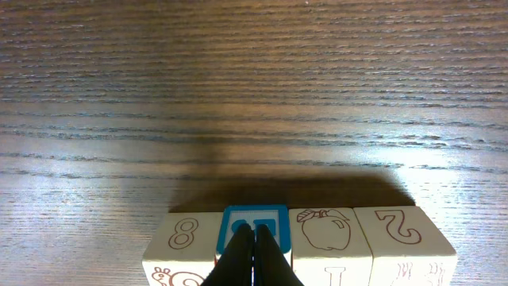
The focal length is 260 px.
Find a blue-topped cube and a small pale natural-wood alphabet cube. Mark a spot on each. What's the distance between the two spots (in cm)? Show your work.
Blue-topped cube: pixel (268, 214), depth ≈ 11.7 cm
Small pale natural-wood alphabet cube: pixel (413, 251), depth ≈ 9.7 cm
Offset in the image plane ≈ 5.5 cm
Depth offset = 11.7 − 9.7 = 2.0 cm
Total distance = √(offset in the image plane² + depth offset²) = √(5.5² + 2.0²) = 5.9 cm
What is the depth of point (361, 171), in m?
0.115
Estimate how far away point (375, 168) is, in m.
0.114
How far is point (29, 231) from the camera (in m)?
0.142
